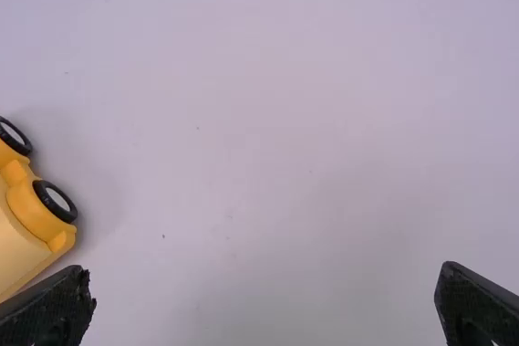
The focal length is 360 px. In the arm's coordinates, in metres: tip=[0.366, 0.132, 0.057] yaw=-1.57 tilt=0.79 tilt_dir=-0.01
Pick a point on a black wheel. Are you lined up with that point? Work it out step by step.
Black wheel: at (3, 128)
Where the gripper would land if it went straight down: (262, 281)
Gap right in the picture ≈ -0.133 m
Gap up in the picture ≈ 0.073 m
Picture right, in the arm's axes = (cos(yaw), sin(yaw)) = (cos(-1.57), sin(-1.57)) = (0.001, -1.000)
Picture up, in the arm's axes = (-sin(yaw), cos(yaw)) = (1.000, 0.001)
Move = gap right · picture right + gap up · picture up = -0.133 · (0.001, -1.000) + 0.073 · (1.000, 0.001) = (0.073, 0.133) m
Goal = tip + move = (0.366, 0.132) + (0.073, 0.133) = (0.439, 0.265) m
Distance to move = √(0.073² + 0.133²) = 0.152 m
Lined up (within 0.02 m)? 0.152 ≥ 0.02, so no
